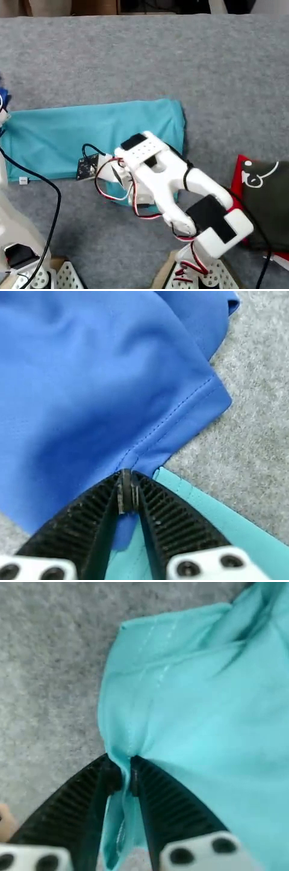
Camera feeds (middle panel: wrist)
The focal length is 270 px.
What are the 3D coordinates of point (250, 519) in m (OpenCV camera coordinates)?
(0.057, 0.045, 0.150)

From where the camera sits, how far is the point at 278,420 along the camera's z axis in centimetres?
15.7

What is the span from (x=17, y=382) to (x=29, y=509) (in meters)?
0.05

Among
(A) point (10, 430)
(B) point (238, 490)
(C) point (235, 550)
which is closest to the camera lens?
(C) point (235, 550)

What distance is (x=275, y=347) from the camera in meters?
0.16

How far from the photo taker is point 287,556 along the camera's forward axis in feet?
0.45

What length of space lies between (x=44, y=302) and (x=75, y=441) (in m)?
0.06

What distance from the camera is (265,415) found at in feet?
0.51

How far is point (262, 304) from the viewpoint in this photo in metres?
0.16

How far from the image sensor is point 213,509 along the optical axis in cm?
13.4

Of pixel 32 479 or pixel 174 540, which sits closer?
pixel 174 540

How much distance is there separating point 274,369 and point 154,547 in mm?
126

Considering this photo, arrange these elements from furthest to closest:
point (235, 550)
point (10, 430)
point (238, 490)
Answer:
point (238, 490) > point (10, 430) > point (235, 550)

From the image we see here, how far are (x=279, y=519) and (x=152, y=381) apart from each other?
10.5 cm

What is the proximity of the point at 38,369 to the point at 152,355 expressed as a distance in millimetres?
49

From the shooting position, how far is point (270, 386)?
0.517 feet

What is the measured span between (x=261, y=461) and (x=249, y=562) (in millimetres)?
89

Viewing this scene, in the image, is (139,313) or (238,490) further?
(238,490)

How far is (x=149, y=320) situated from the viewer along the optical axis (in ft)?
0.39

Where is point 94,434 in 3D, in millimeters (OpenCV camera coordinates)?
(-22, -1, 119)

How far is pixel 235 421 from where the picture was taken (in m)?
0.15

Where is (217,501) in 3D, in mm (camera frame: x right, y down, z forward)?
(36, 32, 135)

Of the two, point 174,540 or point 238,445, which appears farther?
point 238,445
